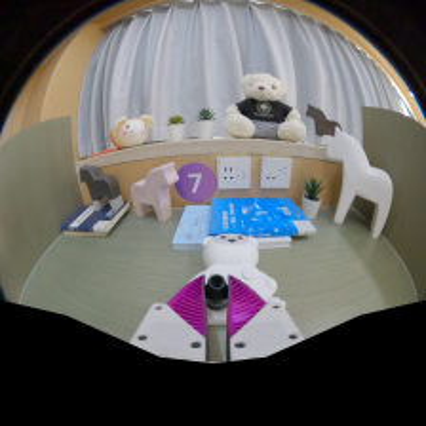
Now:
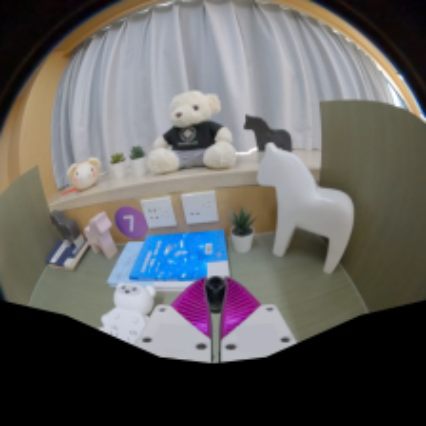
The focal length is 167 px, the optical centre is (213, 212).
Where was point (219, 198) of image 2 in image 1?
[293, 166]
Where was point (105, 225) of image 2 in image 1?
[173, 176]
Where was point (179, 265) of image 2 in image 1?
[266, 222]
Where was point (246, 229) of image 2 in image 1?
[314, 197]
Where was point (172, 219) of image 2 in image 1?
[246, 181]
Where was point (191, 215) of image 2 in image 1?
[266, 179]
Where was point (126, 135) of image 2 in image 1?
[169, 109]
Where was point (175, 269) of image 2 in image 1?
[264, 225]
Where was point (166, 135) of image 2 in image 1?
[239, 105]
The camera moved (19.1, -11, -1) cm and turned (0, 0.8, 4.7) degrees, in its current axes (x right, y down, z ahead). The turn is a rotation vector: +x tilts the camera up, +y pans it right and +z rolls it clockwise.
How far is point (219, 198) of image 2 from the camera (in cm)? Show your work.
Same point in image 1: (293, 166)
Lens distortion: too large to triangulate
Depth ≈ 42.8 cm
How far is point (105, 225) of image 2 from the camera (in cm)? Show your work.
Same point in image 1: (173, 176)
Lens distortion: too large to triangulate
Depth ≈ 39.0 cm
